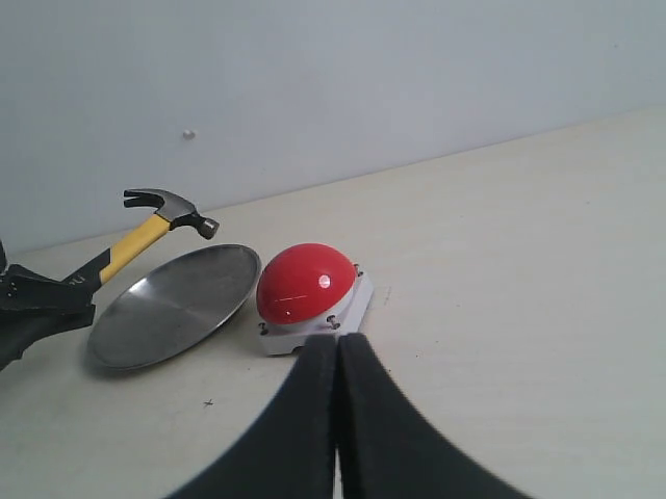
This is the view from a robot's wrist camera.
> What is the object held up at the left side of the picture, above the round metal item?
It is a claw hammer with a yellow and black handle.
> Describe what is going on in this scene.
A black gripper at the left is holding a hammer over a pale tabletop. A shiny grey round pan or dish and a big red button on a light base sit on the table, and the right side of the table is mostly empty. A dark, blurry pointed shape rises from the bottom of the view.
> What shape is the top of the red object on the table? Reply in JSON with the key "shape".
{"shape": "dome"}
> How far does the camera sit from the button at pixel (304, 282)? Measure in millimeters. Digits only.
425
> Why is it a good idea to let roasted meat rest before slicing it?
Resting helps the meat hold on to its juices, so it stays moist when you cut it.
